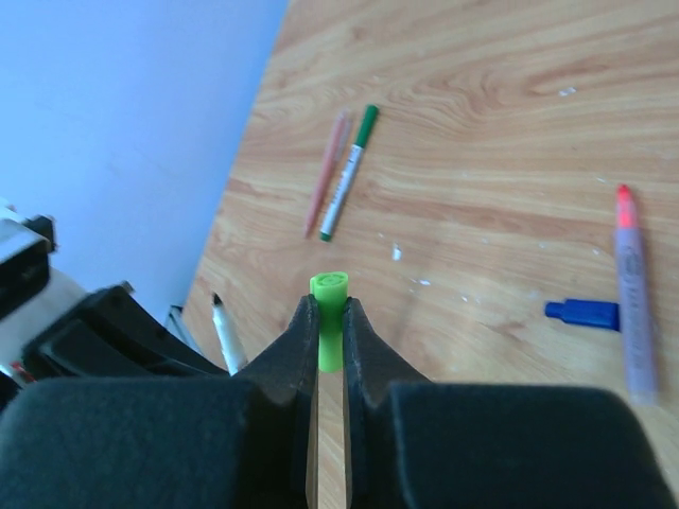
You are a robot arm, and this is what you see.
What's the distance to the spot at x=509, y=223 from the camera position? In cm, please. About 25.9 cm.
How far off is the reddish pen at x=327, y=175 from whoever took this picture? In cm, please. Roughly 44.4 cm from the viewpoint.
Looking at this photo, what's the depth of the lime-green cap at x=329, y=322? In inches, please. The camera is 5.3 in from the lime-green cap at x=329, y=322.
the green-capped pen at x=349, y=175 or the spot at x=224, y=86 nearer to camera That would be the green-capped pen at x=349, y=175.
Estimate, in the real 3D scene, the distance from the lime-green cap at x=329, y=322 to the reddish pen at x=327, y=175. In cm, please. My estimate is 32.7 cm.
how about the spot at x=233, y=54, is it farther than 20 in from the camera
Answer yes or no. yes
